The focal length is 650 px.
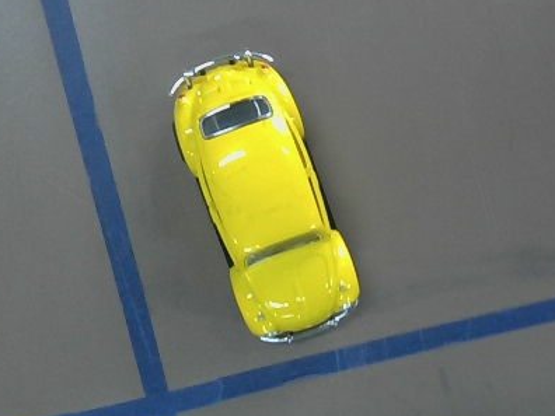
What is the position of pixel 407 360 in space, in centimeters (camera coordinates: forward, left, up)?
(27.6, -5.6, -6.6)

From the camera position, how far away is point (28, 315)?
0.884 ft

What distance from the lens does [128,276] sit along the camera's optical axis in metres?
0.270

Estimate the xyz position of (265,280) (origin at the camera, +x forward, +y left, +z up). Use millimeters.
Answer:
(243, 4, -27)

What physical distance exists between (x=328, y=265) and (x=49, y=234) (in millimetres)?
114

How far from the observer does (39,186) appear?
26.5 cm

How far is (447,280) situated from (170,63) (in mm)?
145

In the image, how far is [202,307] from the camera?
272 mm

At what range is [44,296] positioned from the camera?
26.9 cm

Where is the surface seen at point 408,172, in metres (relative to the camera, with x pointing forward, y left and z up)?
(0.269, -0.054, 0.014)

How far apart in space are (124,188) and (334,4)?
11.2cm

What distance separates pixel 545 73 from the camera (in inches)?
10.50

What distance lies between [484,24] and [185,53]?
0.397 ft

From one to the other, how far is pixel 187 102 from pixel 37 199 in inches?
2.97

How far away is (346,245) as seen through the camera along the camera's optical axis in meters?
0.272

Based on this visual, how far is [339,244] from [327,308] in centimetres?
2.5

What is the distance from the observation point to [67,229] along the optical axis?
26.7 cm

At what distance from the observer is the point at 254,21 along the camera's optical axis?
0.263 meters
